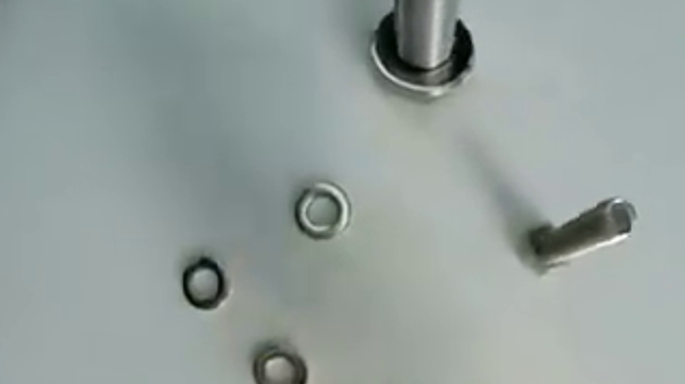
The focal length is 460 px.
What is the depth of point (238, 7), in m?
0.180
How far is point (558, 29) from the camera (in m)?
0.167
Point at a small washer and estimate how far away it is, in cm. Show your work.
Position in the image: (319, 193)
Edges: (323, 182), (323, 238)
Apparent span = 238 - 182 = 56 px
Physical span ≈ 2.0 cm
Distance = focal length · physical span / apparent span = 460 · 2.0 / 56 = 16.4 cm
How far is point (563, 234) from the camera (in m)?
0.122
